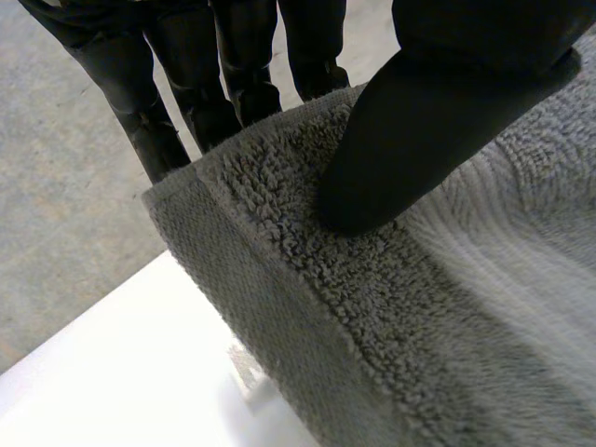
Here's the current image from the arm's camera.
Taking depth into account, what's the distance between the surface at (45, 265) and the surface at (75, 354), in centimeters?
Approximately 16.2 cm.
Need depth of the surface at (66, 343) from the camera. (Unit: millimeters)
I'd say 490 mm.
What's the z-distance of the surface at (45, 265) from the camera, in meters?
The surface at (45, 265) sits about 0.529 m away.
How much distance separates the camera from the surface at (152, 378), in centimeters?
I'd estimate 31.5 cm.
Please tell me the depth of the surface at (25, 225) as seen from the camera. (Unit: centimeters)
That's 51.2 cm.
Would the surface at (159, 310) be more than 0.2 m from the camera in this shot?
Yes.
